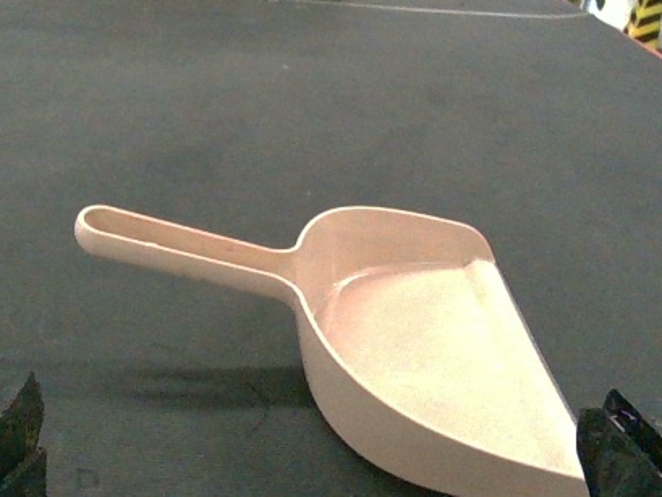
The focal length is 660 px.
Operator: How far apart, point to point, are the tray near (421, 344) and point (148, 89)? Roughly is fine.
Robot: About 58 cm
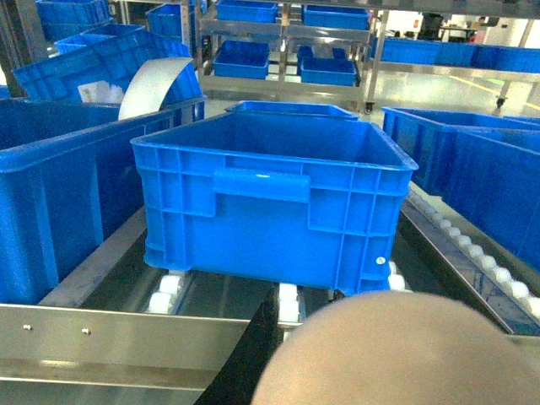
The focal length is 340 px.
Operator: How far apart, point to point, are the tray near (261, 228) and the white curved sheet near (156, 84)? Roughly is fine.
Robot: About 41 cm
